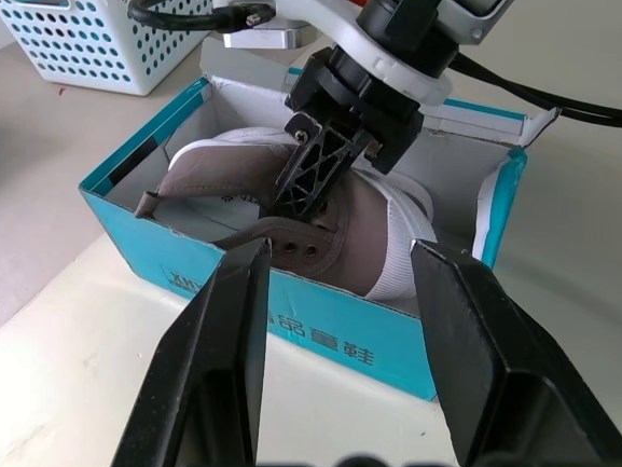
Prompt: I'm checking: the shoe at (333,227) further than 28 centimetres from the camera? True or false?
Response: false

Prompt: I'm checking: the point at (468,118) further than 40 centimetres from the camera? True or false?
Response: false

Prompt: I'm checking: the point at (253,265) further than 16 centimetres from the camera? True or false?
Response: false

Prompt: I'm checking: the point at (553,454) further than 10 centimetres from the camera? True or false?
Response: false

Prompt: I'm checking: the point at (219,80) further than 57 centimetres from the camera? True or false?
Response: false

